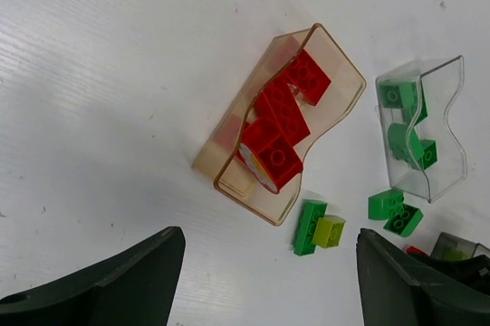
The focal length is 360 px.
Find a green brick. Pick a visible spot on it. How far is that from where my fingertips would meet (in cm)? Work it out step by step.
Where the fingertips would meet: pixel (262, 236), depth ≈ 14.9 cm
Green brick: pixel (314, 209), depth ≈ 40.7 cm
Ahead = object depth - fingertip depth = 40.7 - 14.9 = 25.8 cm
Right of the fingertips ≈ 4.9 cm
Down from the fingertips ≈ -0.2 cm
Total distance = √(ahead² + right² + down²) = √(25.8² + 4.9² + (-0.2)²) = 26.3 cm
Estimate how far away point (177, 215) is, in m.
0.33
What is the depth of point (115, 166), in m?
0.29
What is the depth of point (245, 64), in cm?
33.1
